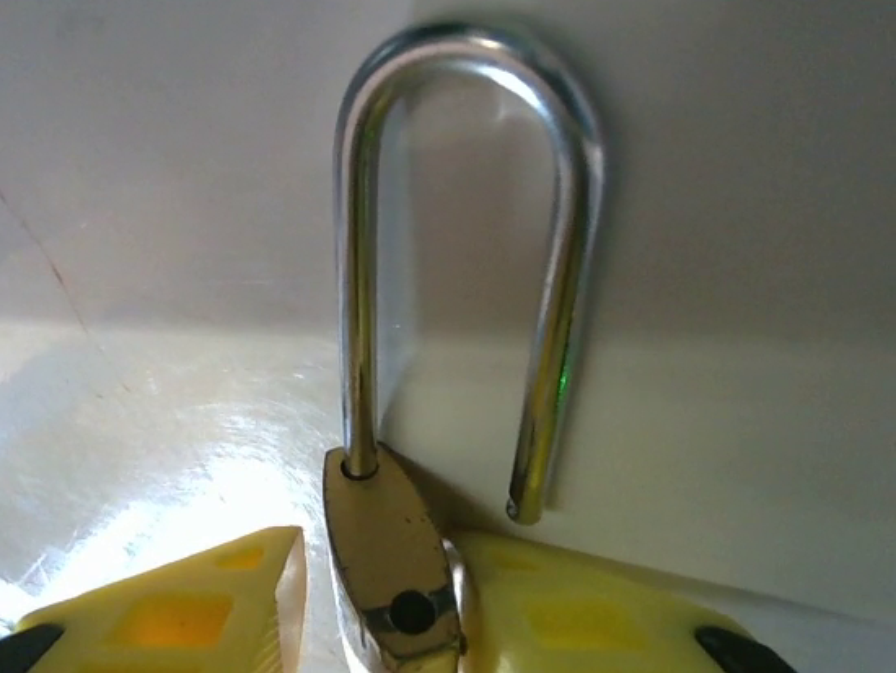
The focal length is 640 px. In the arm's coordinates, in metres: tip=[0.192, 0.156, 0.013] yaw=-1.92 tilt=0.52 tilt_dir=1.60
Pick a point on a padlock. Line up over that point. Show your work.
Padlock: pixel (401, 607)
Where the gripper would land: (380, 556)
Gap right in the picture: about 0.009 m
Gap up in the picture: about 0.012 m (measured in the arm's xy plane; from this camera angle, the point appears below the landing spot)
Picture right, in the arm's axes = (cos(yaw), sin(yaw)) = (cos(-1.92), sin(-1.92)) = (-0.342, -0.940)
Picture up, in the arm's axes = (-sin(yaw), cos(yaw)) = (0.940, -0.342)
Move = gap right * picture right + gap up * picture up = 0.009 * (-0.342, -0.940) + 0.012 * (0.940, -0.342) = (0.008, -0.013) m
Target = tip + move = (0.192, 0.156) + (0.008, -0.013) = (0.200, 0.143) m
Distance to move = sqrt(0.008^2 + (-0.013)^2) = 0.015 m
Lined up already (within 0.02 m)? 0.015 < 0.02, so yes
